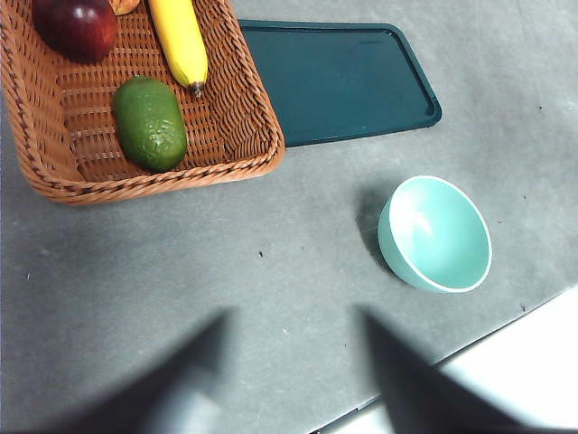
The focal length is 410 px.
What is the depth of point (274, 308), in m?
0.363
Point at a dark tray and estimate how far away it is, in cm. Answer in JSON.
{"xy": [339, 80], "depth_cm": 50.3}
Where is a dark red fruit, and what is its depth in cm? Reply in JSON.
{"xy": [77, 25], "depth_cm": 32.7}
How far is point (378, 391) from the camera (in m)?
0.094
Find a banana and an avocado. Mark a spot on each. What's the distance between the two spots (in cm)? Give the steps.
Banana: at (179, 38), depth ~ 37.5 cm
Avocado: at (151, 123), depth ~ 31.6 cm
Gap across the image ~ 9.1 cm
Depth gap = 37.5 - 31.6 = 5.9 cm
Straight-line distance = sqrt(gap across the image**2 + depth gap**2) = sqrt(9.1**2 + 5.9**2) = 10.8 cm
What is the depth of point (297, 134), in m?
0.445
